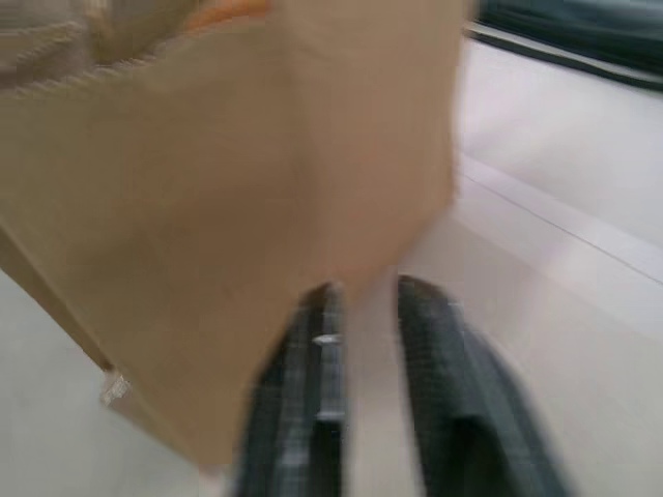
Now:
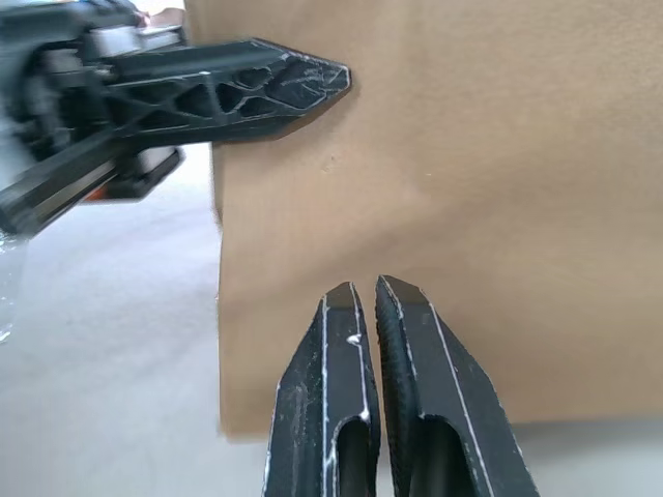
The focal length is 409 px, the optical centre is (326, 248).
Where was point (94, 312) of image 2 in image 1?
out of view
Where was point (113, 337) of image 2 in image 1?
out of view
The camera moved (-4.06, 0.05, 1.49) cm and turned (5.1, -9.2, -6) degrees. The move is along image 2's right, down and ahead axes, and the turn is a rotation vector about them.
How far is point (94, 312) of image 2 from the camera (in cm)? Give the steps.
Same point in image 1: out of view, so can't triangulate
Estimated depth ≈ 24.0 cm
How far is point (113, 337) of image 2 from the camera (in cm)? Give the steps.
Same point in image 1: out of view, so can't triangulate
Estimated depth ≈ 22.4 cm
